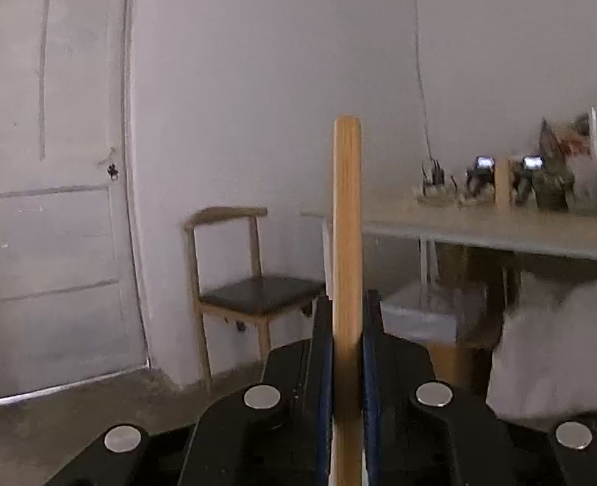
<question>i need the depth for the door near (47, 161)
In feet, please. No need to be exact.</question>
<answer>roughly 5 ft</answer>
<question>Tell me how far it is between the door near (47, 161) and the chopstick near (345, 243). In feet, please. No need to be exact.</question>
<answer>roughly 6 ft</answer>
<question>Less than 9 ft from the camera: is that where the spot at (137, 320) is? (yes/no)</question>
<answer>yes</answer>
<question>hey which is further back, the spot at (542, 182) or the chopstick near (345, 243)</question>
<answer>the spot at (542, 182)</answer>
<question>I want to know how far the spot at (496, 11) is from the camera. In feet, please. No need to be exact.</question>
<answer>roughly 7 ft</answer>
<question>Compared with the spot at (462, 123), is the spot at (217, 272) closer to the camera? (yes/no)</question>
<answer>yes</answer>
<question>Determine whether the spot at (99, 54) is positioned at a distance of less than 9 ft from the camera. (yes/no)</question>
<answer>yes</answer>
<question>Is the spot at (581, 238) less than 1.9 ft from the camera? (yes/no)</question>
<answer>no</answer>
